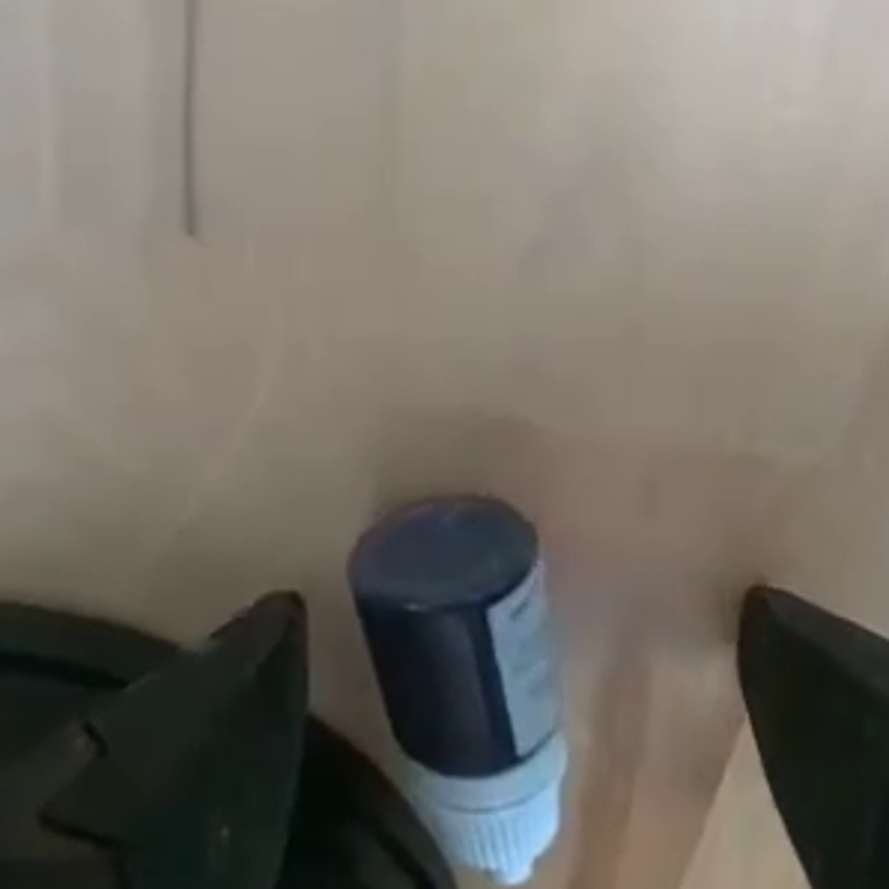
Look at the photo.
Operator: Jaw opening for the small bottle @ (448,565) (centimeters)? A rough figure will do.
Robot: 2 cm
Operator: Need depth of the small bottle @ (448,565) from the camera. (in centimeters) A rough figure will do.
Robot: 9 cm
